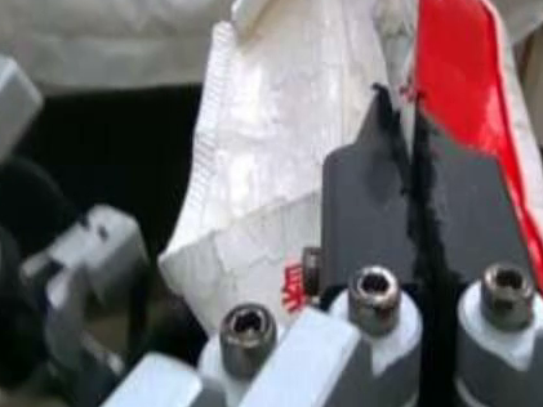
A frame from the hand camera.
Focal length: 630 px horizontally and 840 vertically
Of the spot at pixel [23, 22] and the spot at pixel [231, 99], the camera is closer to the spot at pixel [231, 99].
In the real scene, the spot at pixel [239, 271] and the spot at pixel [231, 99] are separated by 0.039 m, point to point.
The distance from the spot at pixel [475, 217] to the spot at pixel [121, 108] is 0.797 m.
The spot at pixel [239, 271] appears at a camera distance of 0.162 m.
In the comparison between the spot at pixel [382, 335] and the spot at pixel [121, 108], the closer to the camera is the spot at pixel [382, 335].
The difference in camera distance, the spot at pixel [310, 220] minus the spot at pixel [475, 217], is 0.049 m.
